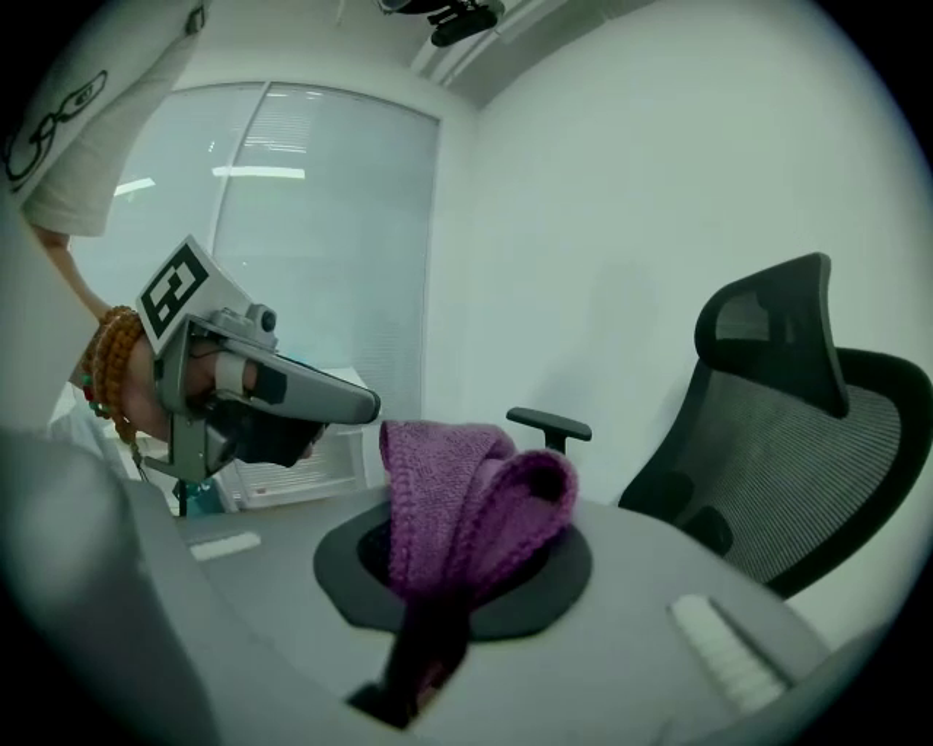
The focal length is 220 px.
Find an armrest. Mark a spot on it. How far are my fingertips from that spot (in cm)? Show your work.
Where the fingertips would meet: at (452, 474), depth ~ 10.7 cm
Armrest: at (550, 426), depth ~ 57.1 cm
Ahead = object depth - fingertip depth = 57.1 - 10.7 = 46.4 cm
Right of the fingertips ~ 23.6 cm
Down from the fingertips ~ 9.8 cm
Straight-line distance = sqrt(ahead**2 + right**2 + down**2) = sqrt(46.4**2 + 23.6**2 + 9.8**2) = 53.0 cm
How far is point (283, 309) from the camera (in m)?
0.890
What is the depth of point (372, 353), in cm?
119.0
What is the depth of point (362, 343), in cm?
114.9
